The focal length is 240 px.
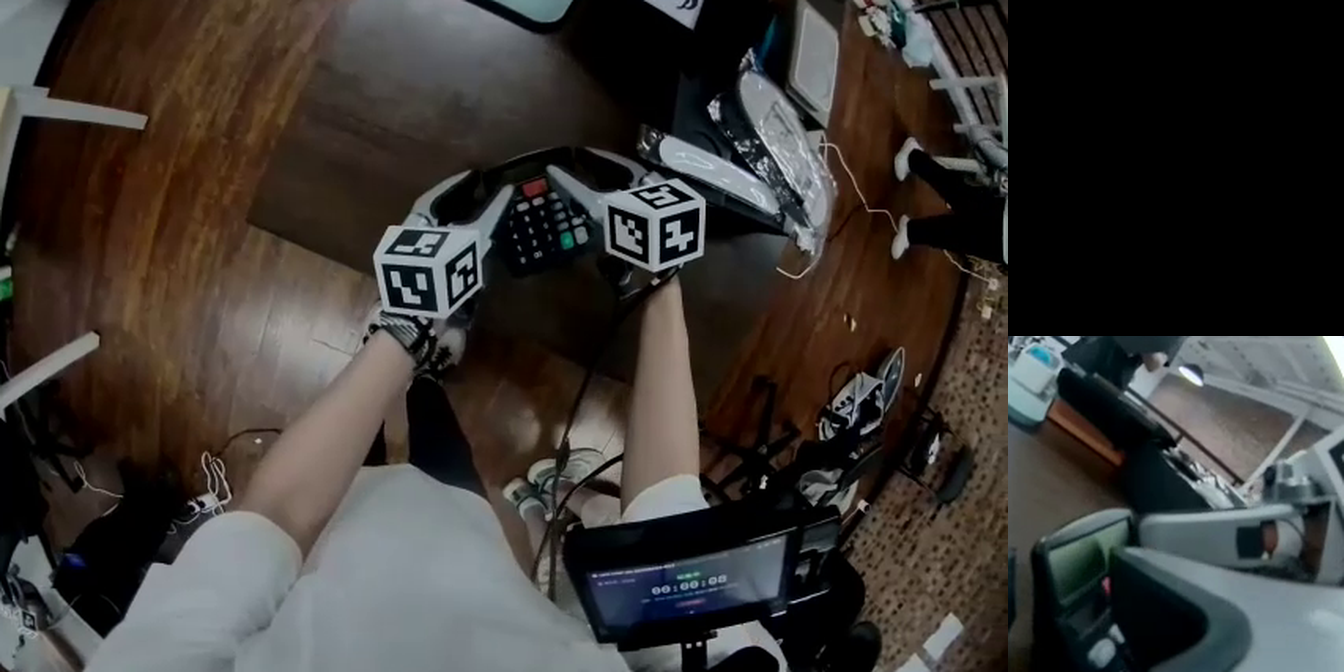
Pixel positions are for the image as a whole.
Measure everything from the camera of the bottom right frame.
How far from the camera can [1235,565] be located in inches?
6.19

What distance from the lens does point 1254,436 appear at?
4.419 m

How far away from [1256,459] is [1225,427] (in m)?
1.005

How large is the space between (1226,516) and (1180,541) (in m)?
0.031

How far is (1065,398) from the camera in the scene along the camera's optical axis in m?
0.342

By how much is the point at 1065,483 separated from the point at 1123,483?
0.527 ft

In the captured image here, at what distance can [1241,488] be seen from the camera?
4.248 metres

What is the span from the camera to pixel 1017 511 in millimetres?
167

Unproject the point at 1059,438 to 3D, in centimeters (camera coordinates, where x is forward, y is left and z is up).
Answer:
(35.3, 18.3, 10.2)

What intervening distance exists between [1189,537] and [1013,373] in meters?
0.513

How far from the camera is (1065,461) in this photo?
1.011 ft

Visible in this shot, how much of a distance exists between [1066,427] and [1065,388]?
87mm

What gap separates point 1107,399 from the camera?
0.345 m

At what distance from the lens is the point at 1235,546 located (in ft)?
0.517

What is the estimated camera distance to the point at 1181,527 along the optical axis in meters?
0.160

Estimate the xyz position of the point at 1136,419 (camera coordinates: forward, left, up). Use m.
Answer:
(0.370, 0.056, 0.131)

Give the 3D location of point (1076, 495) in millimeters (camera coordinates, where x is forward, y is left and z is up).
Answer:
(267, 110, 7)

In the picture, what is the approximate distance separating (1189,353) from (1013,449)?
5.440 m
